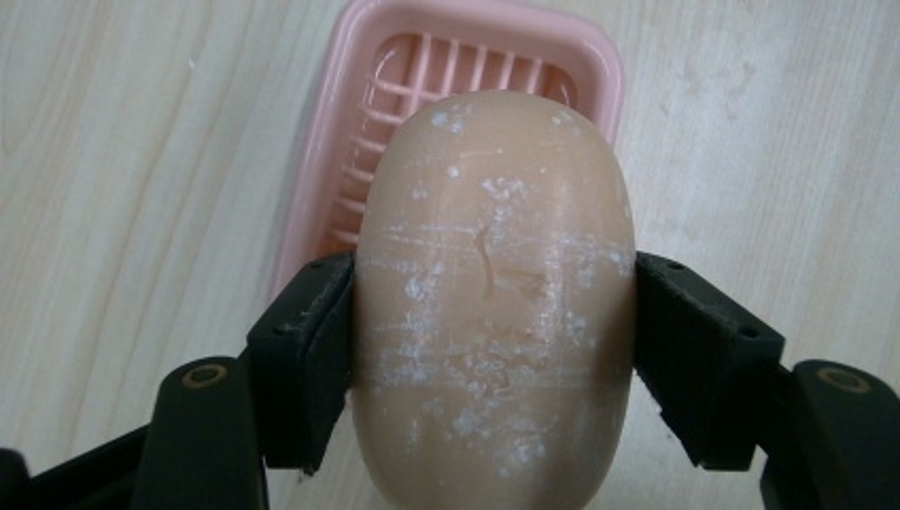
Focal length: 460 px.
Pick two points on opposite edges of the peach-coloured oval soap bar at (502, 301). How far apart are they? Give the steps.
True span ≈ 5.2 cm
Opposite edges: (355, 298), (633, 304)
Span in pixels = √((633 − 355)² + (304 − 298)²) = 278 px
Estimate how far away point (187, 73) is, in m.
0.163
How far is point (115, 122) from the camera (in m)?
0.163
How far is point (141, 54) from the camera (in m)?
0.163
